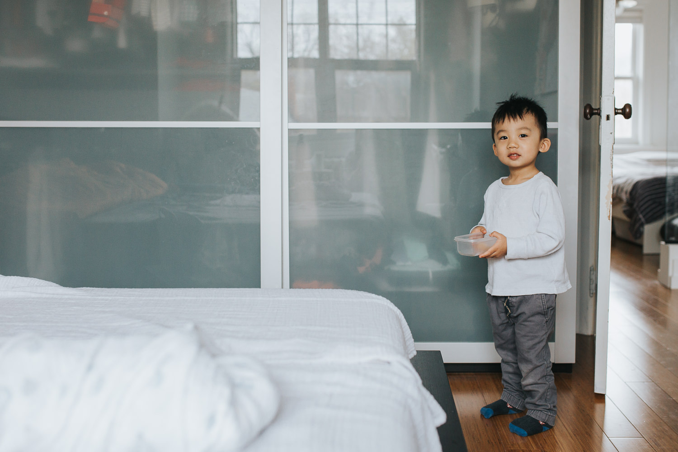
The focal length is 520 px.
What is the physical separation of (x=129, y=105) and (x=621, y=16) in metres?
6.90

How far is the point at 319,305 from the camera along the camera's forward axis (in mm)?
1356

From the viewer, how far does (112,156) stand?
2172mm

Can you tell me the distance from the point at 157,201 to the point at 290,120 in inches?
25.9

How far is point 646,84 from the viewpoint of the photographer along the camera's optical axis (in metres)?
6.95

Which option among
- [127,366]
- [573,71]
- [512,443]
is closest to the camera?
[127,366]

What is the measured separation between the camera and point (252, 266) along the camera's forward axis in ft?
7.32

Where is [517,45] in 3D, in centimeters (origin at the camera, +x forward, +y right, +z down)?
(212, 73, -74)

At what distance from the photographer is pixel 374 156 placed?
7.16 ft

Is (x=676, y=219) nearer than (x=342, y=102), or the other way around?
(x=342, y=102)

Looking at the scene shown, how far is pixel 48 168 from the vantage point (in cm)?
218

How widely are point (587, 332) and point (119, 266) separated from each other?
238 centimetres

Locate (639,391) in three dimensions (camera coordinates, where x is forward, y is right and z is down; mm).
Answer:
(2027, 1179, 648)

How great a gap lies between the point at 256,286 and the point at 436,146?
0.98m

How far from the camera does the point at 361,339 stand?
107 centimetres

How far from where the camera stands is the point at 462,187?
7.20 ft

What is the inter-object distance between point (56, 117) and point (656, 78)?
24.0ft

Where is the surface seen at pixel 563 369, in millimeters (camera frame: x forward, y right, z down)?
(2250, 978, 624)

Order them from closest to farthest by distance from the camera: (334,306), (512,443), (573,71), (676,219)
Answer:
(334,306)
(512,443)
(573,71)
(676,219)

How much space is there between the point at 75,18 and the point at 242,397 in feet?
6.65

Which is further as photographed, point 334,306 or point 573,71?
point 573,71

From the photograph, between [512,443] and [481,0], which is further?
[481,0]

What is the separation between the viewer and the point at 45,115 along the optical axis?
2150 millimetres
